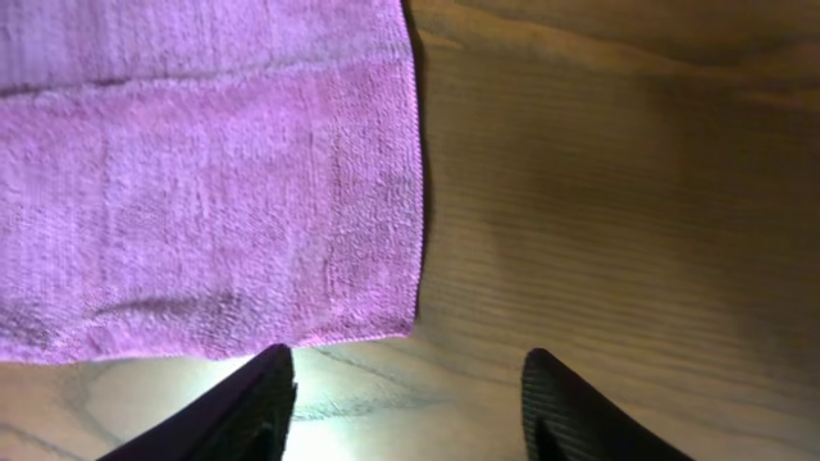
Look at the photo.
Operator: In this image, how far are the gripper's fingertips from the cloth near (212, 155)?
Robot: 18.1 centimeters.
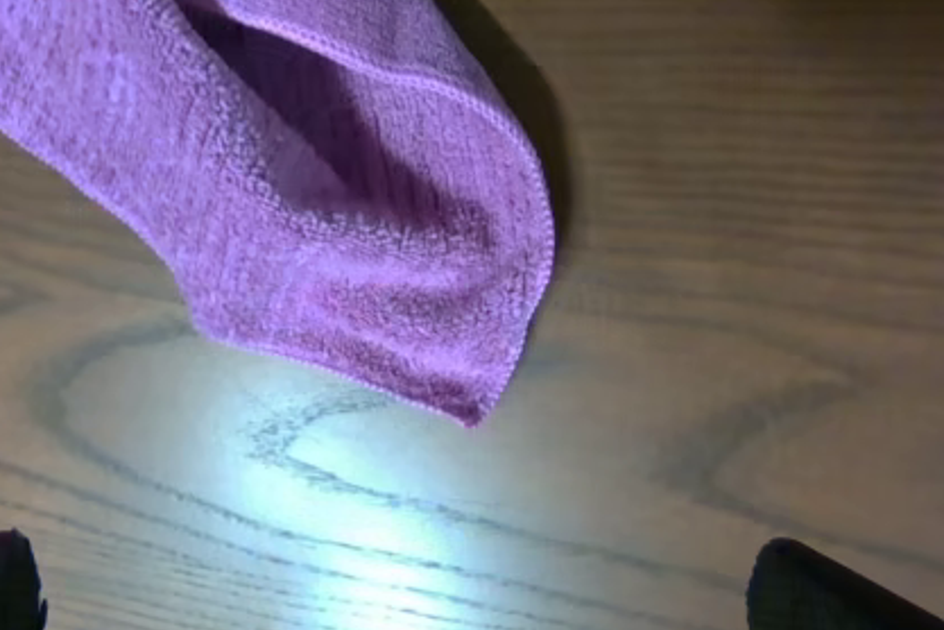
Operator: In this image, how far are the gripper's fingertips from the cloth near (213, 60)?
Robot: 15.7 centimeters.
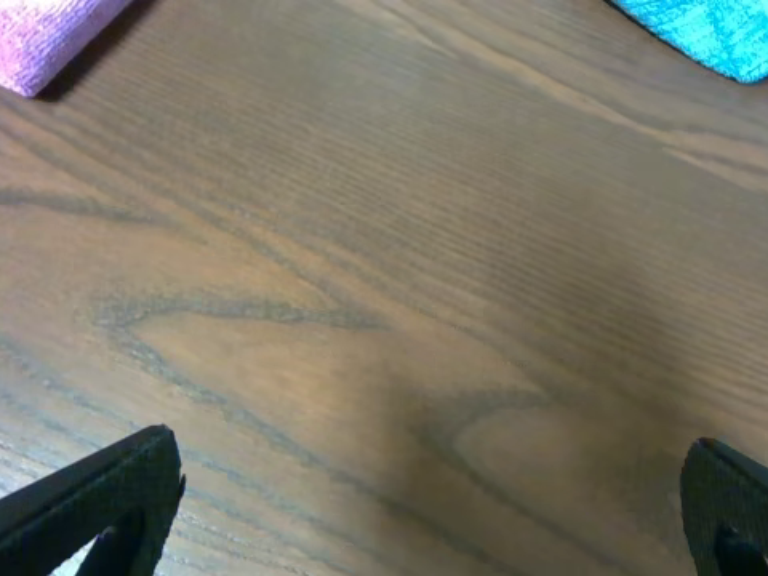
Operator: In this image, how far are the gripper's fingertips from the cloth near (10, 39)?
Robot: 27.6 centimeters.
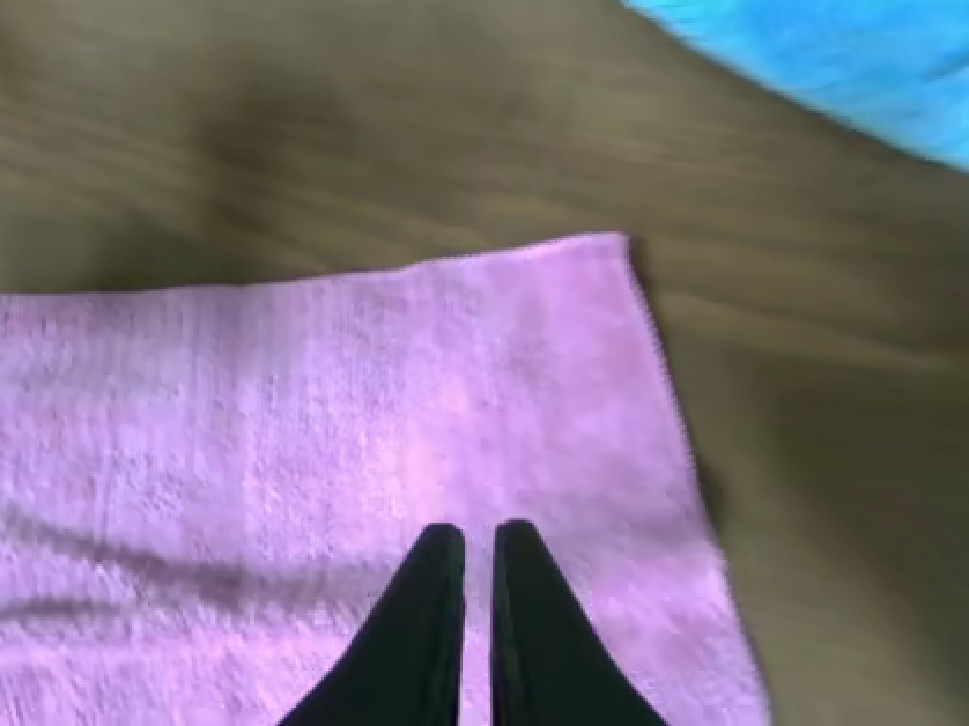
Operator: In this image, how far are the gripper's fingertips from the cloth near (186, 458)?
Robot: 22.5 centimeters.
